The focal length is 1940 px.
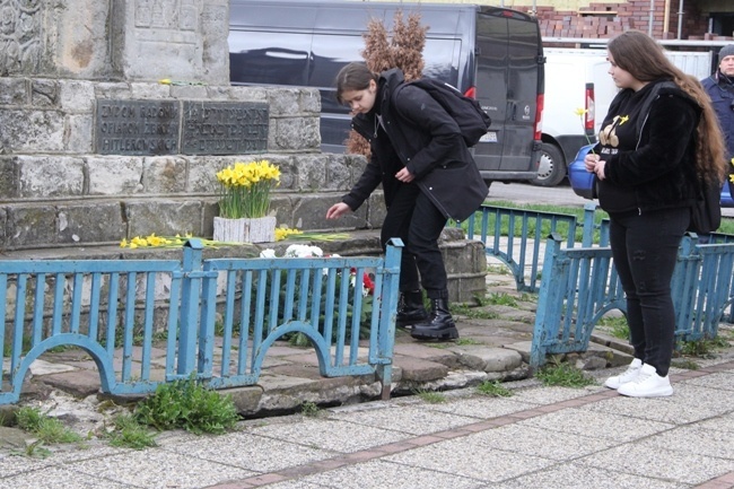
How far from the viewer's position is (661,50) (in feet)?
30.5

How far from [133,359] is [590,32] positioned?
27338 mm

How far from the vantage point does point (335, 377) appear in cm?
854

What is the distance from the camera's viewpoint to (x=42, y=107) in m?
10.2

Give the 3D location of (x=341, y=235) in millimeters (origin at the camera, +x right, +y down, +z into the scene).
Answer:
(-154, -55, 11733)

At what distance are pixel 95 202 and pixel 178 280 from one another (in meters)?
2.75

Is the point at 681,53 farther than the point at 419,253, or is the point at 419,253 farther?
the point at 681,53

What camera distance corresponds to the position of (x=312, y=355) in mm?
9343

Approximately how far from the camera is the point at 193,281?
7.66 m

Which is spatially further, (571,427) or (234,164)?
(234,164)

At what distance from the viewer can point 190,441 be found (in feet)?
24.2

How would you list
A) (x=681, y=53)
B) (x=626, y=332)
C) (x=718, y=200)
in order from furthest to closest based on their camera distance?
(x=681, y=53) → (x=626, y=332) → (x=718, y=200)

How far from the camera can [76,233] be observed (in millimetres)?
10046

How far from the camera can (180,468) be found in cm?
680

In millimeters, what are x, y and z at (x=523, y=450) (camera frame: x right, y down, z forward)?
(611, 804, 7575)

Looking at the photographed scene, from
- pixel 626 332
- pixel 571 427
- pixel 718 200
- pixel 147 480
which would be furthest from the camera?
pixel 626 332

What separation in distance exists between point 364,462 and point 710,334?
469 centimetres

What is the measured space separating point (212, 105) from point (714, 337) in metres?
3.25

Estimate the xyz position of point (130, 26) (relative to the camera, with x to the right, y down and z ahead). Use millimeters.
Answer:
(-1343, -1238, 11003)

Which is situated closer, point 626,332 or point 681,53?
point 626,332

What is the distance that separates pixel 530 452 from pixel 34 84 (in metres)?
3.95

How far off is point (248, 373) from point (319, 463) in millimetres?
1086

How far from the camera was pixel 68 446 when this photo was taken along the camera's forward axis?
7070 mm
